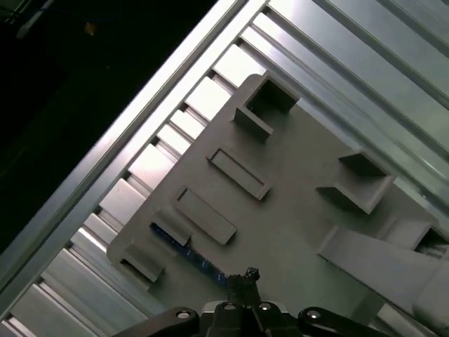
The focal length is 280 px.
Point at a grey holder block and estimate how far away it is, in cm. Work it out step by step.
Pixel: (222, 158)
Opposite edges: (213, 151), (266, 193)
Apparent size = √((266 − 213)² + (193 − 151)²) = 68 px
Actual size ≈ 5.6 cm
Depth = focal length × actual size / apparent size = 280 × 5.6 / 68 = 23.1 cm
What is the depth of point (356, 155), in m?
0.217
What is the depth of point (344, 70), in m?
0.256
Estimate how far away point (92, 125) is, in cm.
102.6
